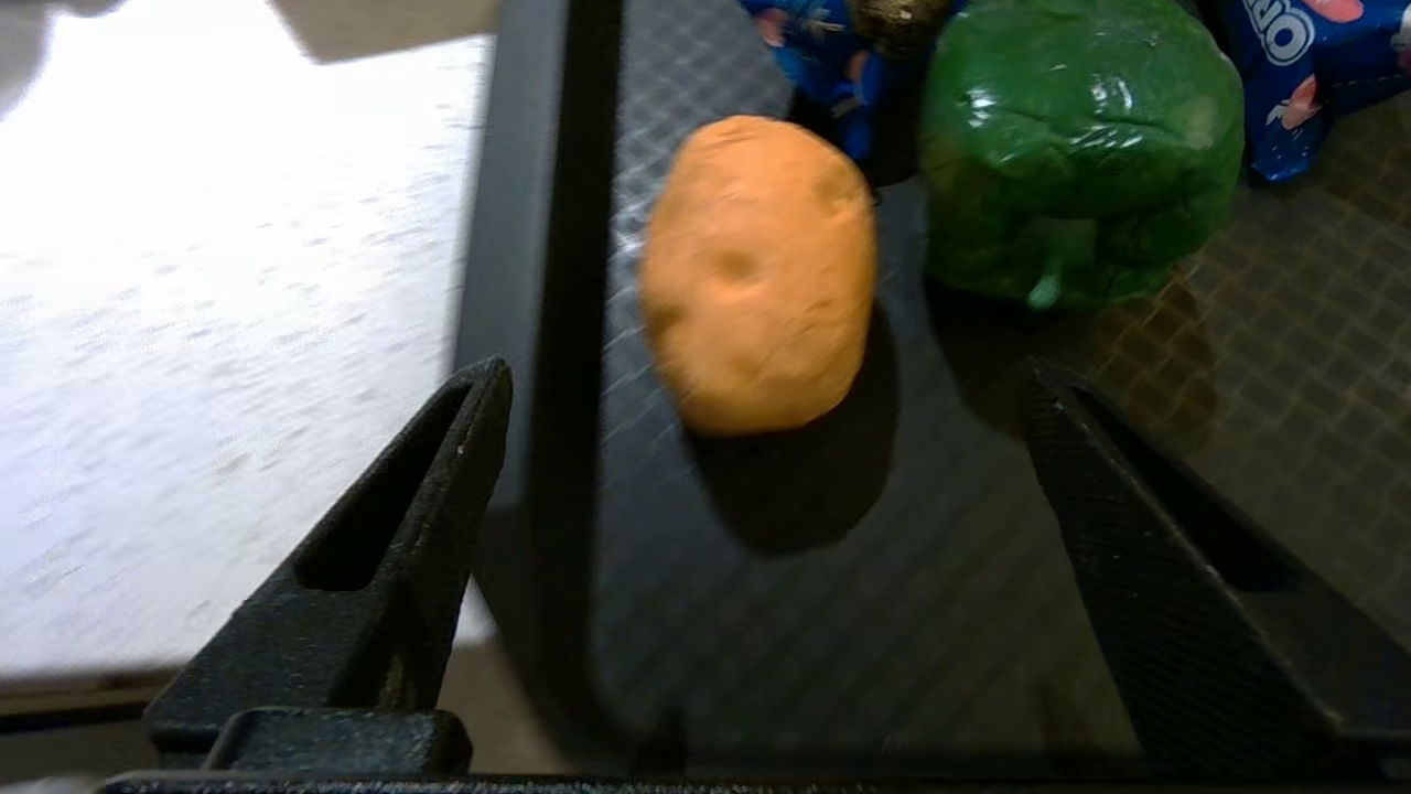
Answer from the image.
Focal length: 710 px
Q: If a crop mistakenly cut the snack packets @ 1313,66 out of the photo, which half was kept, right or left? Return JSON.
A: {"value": "left"}
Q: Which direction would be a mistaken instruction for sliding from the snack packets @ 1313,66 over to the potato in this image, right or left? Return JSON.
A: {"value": "right"}
